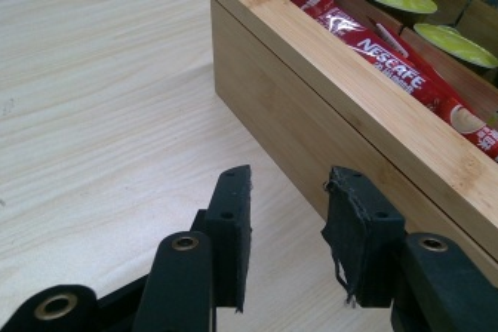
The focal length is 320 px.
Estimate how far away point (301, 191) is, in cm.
20.3
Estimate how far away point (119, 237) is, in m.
0.180
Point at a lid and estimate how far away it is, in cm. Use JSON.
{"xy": [440, 36], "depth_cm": 18.3}
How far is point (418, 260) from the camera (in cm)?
6.6
